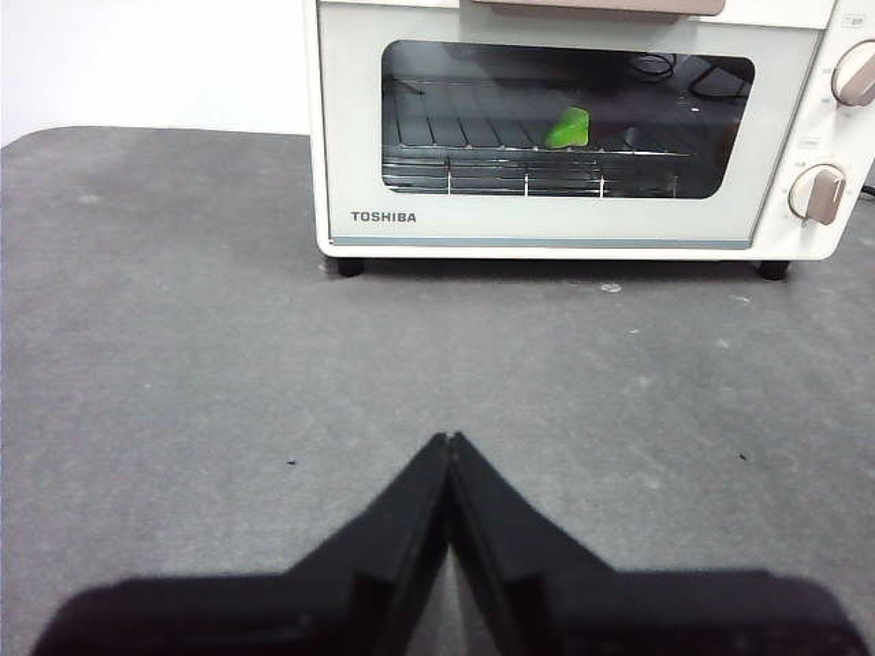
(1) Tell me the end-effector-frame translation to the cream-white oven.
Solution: 8 cm right, 3 cm up, 30 cm forward
